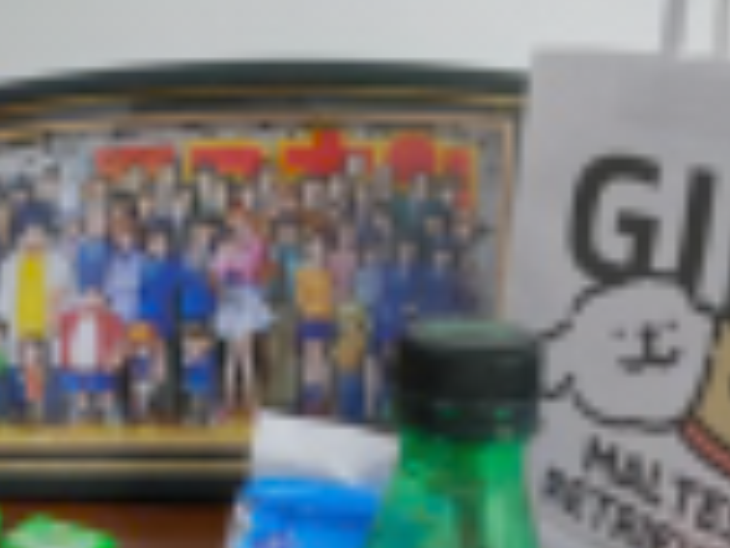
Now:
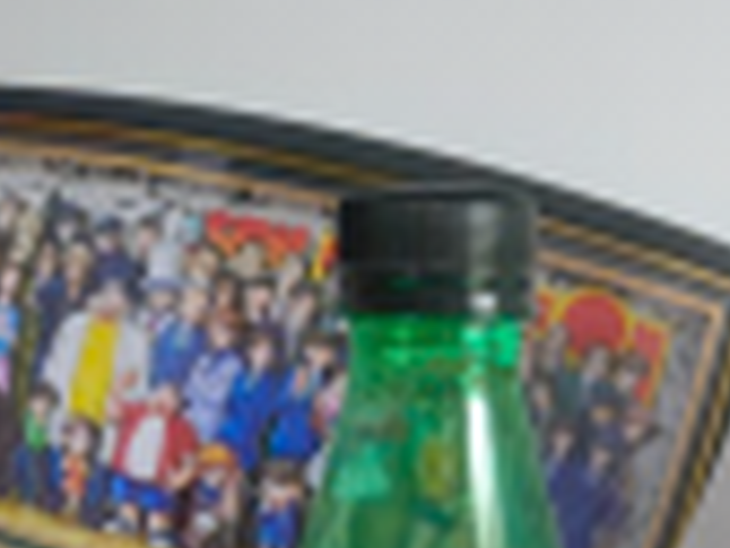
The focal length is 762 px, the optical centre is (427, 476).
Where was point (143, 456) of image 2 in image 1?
[84, 350]
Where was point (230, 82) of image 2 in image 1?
[89, 51]
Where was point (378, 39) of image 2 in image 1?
out of view
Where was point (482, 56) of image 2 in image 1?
out of view
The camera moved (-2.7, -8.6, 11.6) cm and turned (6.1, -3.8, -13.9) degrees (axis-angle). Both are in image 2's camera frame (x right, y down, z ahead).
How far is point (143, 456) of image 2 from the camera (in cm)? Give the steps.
Match in image 1: (84, 350)
Lens distortion: too large to triangulate
Depth ≈ 47.9 cm
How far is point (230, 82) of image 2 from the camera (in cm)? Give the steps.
Match in image 1: (89, 51)
Lens distortion: too large to triangulate
Depth ≈ 46.9 cm
